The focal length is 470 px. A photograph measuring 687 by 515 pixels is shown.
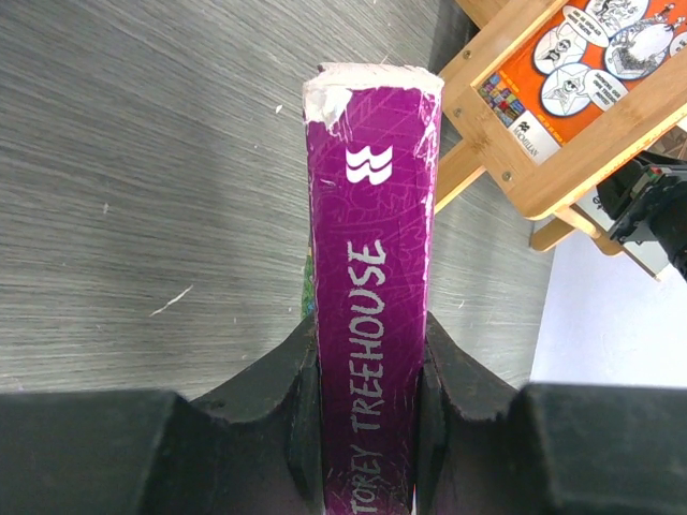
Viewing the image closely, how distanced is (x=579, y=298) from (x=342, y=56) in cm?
62.5

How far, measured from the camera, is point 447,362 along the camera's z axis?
0.308 feet

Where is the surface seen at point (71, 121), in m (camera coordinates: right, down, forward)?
(-0.109, -0.055, 0.194)

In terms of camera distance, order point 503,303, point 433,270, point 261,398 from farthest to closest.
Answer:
point 503,303, point 433,270, point 261,398

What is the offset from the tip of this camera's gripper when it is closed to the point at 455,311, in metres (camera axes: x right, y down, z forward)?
(0.114, 0.040, 0.348)

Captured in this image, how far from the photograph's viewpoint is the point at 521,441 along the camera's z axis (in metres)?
0.040

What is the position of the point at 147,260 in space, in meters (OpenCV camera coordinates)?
(-0.093, 0.001, 0.227)

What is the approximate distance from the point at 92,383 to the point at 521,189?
28.5 cm

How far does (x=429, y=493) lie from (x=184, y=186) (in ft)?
0.644

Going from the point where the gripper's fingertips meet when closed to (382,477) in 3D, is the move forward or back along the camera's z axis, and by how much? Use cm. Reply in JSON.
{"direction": "back", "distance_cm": 4.4}

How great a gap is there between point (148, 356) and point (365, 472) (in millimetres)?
164

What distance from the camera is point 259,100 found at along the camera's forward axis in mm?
262

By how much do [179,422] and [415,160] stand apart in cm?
5.6

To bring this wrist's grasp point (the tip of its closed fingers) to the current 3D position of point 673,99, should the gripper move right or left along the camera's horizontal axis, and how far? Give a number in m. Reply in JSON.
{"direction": "right", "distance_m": 0.195}

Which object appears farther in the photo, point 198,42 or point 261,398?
point 198,42

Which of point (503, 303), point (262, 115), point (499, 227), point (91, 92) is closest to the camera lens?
point (91, 92)

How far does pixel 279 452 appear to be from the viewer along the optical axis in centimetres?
6.6

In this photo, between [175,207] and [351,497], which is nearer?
[351,497]

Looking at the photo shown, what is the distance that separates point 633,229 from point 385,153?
39.2 centimetres

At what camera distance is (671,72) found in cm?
27.2

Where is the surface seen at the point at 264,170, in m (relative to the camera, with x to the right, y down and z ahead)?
(-0.045, -0.050, 0.272)

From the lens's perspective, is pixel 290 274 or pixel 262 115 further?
pixel 290 274

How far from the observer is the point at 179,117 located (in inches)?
8.99

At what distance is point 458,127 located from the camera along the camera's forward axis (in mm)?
363

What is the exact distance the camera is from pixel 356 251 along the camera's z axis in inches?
3.39

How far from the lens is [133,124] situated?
0.213 metres

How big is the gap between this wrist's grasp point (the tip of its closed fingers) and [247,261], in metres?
0.140
